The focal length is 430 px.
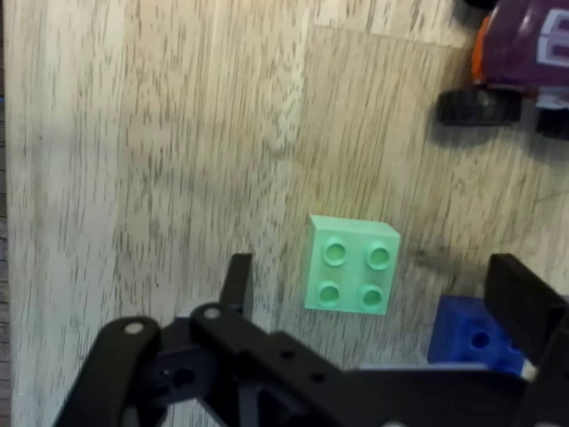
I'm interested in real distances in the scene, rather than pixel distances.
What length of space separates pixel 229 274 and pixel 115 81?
8.1 centimetres

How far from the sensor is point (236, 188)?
0.168m

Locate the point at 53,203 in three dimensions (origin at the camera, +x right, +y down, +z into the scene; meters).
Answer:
(-0.087, -0.004, 0.166)

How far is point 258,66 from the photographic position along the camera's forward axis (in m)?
0.158

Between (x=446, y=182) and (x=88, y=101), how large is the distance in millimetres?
139

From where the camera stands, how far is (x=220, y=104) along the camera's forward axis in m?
0.161

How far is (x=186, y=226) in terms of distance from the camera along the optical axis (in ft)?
0.560

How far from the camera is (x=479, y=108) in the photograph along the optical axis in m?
0.142

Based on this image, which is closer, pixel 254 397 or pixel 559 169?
pixel 254 397

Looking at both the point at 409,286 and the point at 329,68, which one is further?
the point at 409,286

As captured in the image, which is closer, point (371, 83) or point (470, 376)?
point (470, 376)

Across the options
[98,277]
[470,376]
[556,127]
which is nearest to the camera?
[470,376]

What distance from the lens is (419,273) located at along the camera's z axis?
0.182m

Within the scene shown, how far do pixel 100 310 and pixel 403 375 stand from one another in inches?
5.13

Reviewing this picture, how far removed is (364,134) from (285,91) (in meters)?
0.034

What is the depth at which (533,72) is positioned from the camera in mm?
123

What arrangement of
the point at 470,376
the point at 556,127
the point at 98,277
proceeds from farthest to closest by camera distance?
the point at 98,277, the point at 556,127, the point at 470,376

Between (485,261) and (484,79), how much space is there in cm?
8.1

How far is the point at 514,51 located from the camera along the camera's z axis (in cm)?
12.3

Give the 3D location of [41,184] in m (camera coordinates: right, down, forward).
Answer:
(-0.091, -0.011, 0.165)

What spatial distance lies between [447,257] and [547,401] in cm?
10.9

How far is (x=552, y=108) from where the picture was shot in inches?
5.68

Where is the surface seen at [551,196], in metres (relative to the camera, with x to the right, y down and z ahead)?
(0.110, -0.007, 0.177)
